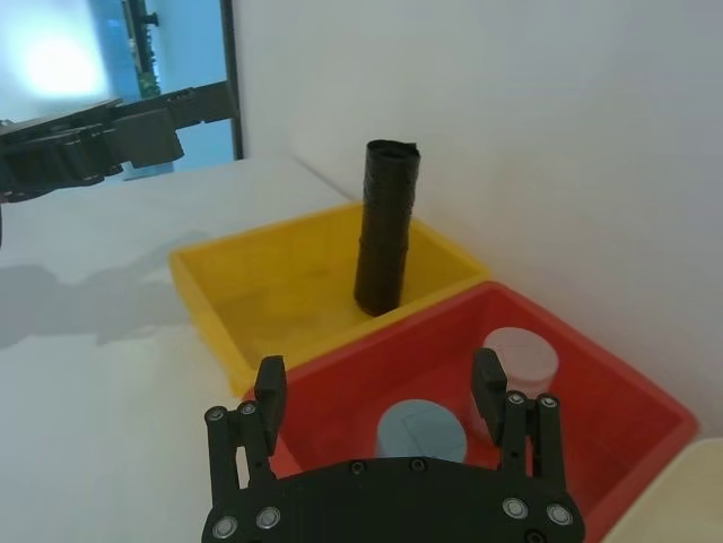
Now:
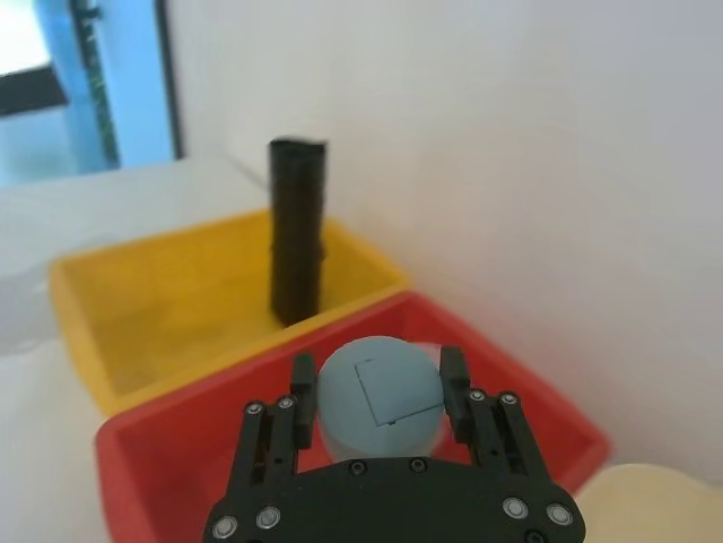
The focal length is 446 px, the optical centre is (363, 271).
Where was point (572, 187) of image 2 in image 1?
[657, 186]
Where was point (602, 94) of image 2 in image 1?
[694, 100]
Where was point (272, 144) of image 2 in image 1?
[369, 146]
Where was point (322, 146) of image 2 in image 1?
[415, 148]
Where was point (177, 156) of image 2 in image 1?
[239, 157]
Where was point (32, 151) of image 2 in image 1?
hidden
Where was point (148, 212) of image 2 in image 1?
[228, 208]
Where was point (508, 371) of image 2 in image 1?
[594, 356]
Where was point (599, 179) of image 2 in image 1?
[686, 179]
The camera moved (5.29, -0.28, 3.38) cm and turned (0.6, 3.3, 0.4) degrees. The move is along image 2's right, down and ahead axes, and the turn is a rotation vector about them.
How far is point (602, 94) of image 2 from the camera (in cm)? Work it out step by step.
In image 1: (694, 100)
Lens distortion: small
Corrected for the turn = (694, 100) rotated by (-0.6, -3.3, -0.4) degrees = (653, 110)
Disparity in x = 653 - 602 = 51 px
Pixels from centre = 653 - 363 = 290 px
Depth = (focal length * move right - pixels from centre * move ahead) / disparity = (446 * 5.29 - 290 * 3.38) / 51 = (2359.34 - 980.2) / 51 = 1379.14 / 51 = 27.0 cm
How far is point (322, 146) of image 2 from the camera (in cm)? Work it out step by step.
In image 1: (415, 148)
Lens distortion: small
Corrected for the turn = (415, 148) rotated by (-0.6, -3.3, -0.4) degrees = (388, 153)
Disparity in x = 388 - 322 = 66 px
Pixels from centre = 388 - 363 = 25 px
Depth = (focal length * move right - pixels from centre * move ahead) / disparity = (446 * 5.29 - 25 * 3.38) / 66 = (2359.34 - 84.5) / 66 = 2274.84 / 66 = 34.5 cm
